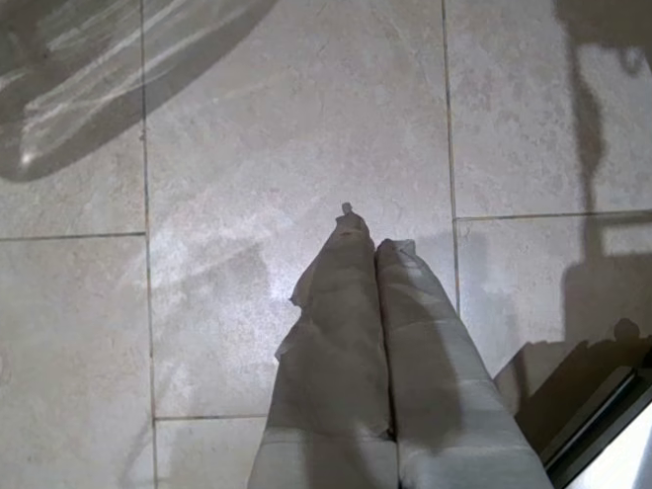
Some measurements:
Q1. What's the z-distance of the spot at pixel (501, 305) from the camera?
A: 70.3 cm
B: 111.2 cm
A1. A

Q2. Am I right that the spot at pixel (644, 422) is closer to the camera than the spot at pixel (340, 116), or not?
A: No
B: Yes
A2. B

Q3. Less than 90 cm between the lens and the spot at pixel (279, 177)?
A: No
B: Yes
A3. B

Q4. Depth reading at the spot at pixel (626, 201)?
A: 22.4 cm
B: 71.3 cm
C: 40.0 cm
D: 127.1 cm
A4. B

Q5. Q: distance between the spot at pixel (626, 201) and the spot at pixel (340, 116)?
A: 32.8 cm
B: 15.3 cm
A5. A

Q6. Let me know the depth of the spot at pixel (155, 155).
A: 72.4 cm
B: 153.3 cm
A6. A

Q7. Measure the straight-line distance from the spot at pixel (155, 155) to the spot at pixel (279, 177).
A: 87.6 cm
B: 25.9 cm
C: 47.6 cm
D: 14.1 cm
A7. D

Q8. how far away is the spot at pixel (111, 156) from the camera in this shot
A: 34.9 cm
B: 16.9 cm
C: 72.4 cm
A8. C

